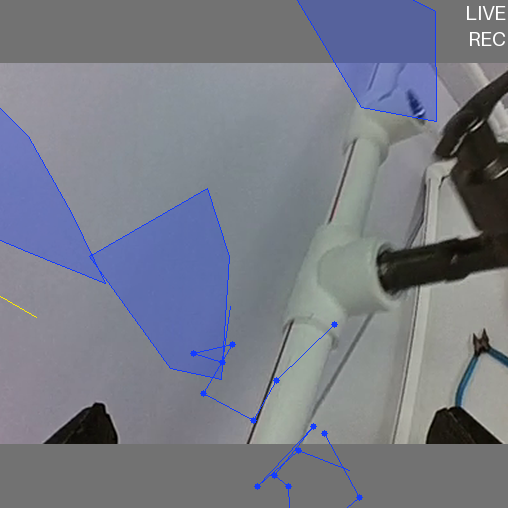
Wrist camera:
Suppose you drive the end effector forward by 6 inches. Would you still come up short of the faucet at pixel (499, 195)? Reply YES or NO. NO
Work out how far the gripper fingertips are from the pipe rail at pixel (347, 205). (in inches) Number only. 7.2
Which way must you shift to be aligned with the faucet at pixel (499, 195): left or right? right
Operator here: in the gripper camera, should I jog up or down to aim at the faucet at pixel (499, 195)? up
